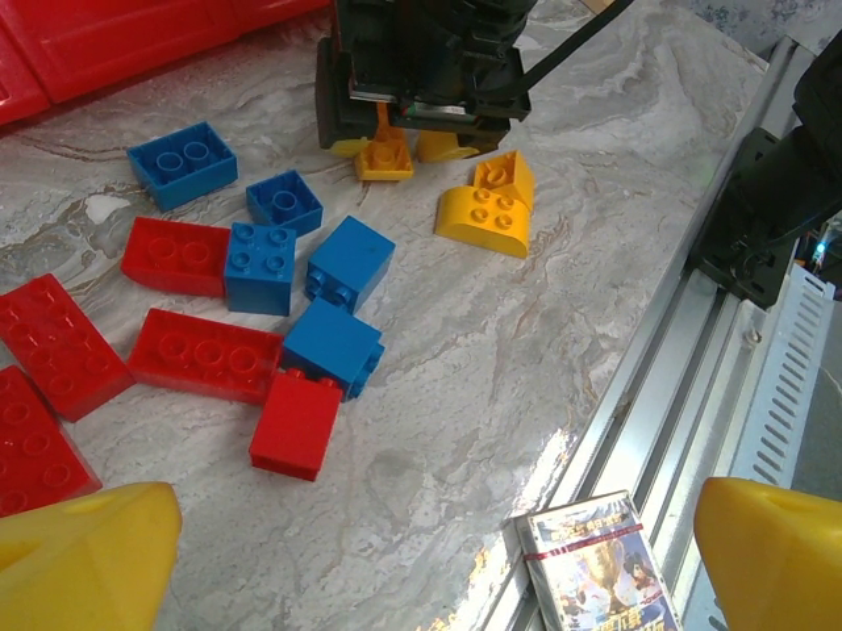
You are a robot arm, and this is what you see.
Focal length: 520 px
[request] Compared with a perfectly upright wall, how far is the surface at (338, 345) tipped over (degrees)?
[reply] 89 deg
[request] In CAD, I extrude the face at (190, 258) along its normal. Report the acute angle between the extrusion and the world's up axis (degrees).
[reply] 7 deg
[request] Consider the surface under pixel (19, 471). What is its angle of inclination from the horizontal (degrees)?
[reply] 1 deg
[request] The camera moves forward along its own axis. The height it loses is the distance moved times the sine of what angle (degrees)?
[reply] 60 deg
